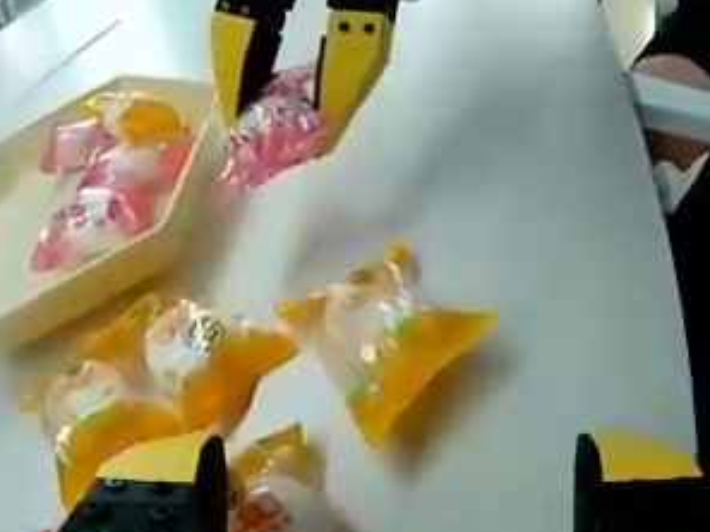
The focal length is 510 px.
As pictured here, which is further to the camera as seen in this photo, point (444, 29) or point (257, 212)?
point (444, 29)

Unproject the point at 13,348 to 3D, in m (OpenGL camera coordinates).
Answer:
(-0.151, -0.042, -0.186)

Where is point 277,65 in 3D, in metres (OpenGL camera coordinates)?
(-0.058, 0.141, -0.340)

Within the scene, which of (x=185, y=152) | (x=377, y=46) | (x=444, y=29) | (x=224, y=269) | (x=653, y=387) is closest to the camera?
(x=653, y=387)

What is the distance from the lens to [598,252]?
176 millimetres

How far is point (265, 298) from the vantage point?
0.194m

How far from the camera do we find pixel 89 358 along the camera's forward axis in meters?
0.168

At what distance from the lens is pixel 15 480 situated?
153mm

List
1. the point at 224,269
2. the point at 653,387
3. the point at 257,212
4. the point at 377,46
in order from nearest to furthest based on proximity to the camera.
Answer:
the point at 653,387, the point at 377,46, the point at 224,269, the point at 257,212

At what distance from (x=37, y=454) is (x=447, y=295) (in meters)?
0.171

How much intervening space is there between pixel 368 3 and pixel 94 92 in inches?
9.37

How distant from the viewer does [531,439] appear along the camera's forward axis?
5.38 inches

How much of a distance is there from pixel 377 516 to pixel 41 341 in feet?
0.544

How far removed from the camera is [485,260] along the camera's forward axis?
7.29 inches

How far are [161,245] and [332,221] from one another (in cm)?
7.3

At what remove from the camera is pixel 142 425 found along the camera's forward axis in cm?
15.2

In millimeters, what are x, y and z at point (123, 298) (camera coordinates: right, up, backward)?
(-101, -17, -206)

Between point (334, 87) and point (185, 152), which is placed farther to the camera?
point (185, 152)

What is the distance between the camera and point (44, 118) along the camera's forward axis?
0.970ft

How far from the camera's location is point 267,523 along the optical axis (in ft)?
0.382

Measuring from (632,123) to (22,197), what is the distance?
36.5 centimetres

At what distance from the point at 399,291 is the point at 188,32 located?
16.16 inches

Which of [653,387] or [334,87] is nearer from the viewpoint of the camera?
[653,387]
